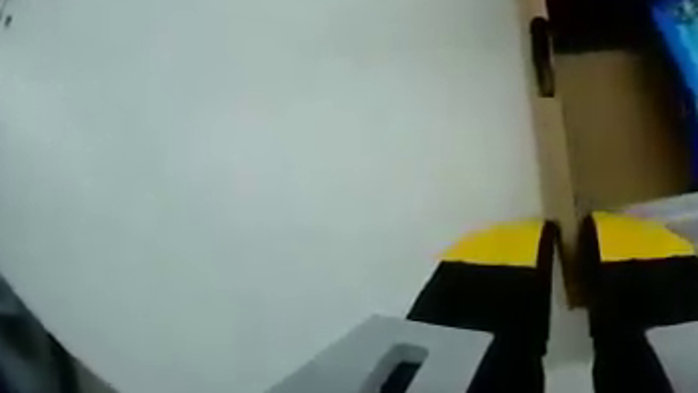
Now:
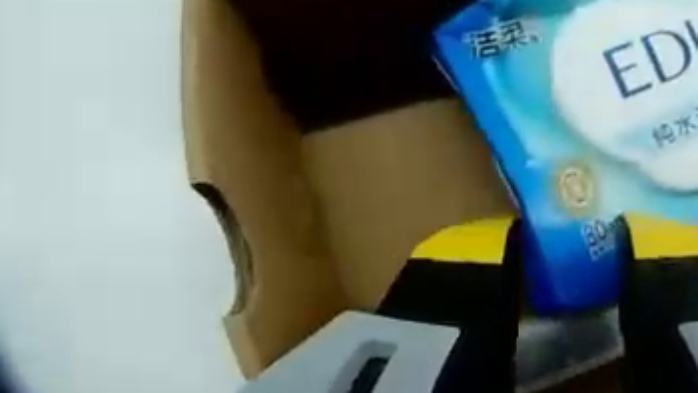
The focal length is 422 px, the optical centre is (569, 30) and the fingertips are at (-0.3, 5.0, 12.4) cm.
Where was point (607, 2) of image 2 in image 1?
out of view
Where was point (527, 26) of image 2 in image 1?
out of view
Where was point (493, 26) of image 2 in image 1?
[685, 4]
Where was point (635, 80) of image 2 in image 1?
out of view
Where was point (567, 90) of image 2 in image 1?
out of view
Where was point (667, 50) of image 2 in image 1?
out of view
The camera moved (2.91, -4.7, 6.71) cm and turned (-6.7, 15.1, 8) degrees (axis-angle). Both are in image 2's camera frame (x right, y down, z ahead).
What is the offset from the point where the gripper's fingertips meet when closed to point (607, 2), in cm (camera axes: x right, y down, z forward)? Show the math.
Match in image 1: out of view, so can't triangulate
Estimated depth: about 14.4 cm
Right of the camera = (x - centre x) * depth / focal length = (607 - 569) * 14.4 / 422 = 1.3 cm
Down from the camera = (y - centre y) * depth / focal length = (2 - 30) * 14.4 / 422 = -1.0 cm
From the fingertips = (right, down, depth) - fingertips = (1.3, -1.0, 14.4) - (-0.3, 5.0, 12.4) = (1.6, -6.0, 2.0) cm
Between the fingers? no
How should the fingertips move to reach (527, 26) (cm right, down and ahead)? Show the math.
Match in image 1: out of view, so can't triangulate
Estimated depth: about 13.8 cm
Right of the camera = (x - centre x) * depth / focal length = (527 - 569) * 13.8 / 422 = -1.4 cm
Down from the camera = (y - centre y) * depth / focal length = (26 - 30) * 13.8 / 422 = -0.1 cm
From the fingertips = (right, down, depth) - fingertips = (-1.4, -0.1, 13.8) - (-0.3, 5.0, 12.4) = (-1.1, -5.1, 1.4) cm
Between the fingers? no
